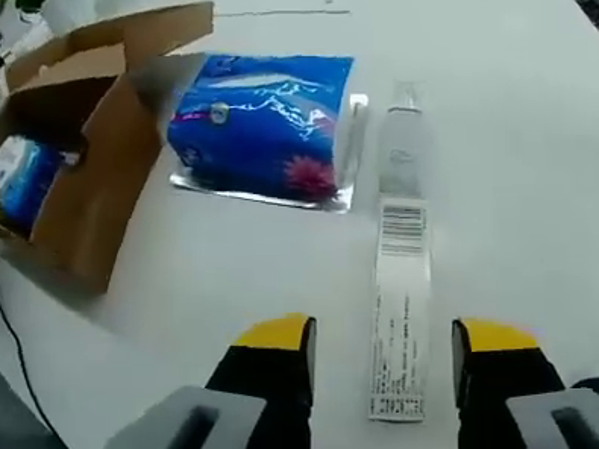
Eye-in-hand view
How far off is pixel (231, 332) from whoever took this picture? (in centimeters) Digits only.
20.9
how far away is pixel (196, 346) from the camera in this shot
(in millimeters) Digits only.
208
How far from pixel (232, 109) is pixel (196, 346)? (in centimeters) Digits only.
16.5
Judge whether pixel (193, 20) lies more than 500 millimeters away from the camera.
No.
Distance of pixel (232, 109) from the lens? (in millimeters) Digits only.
206
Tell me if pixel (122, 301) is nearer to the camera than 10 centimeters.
No.
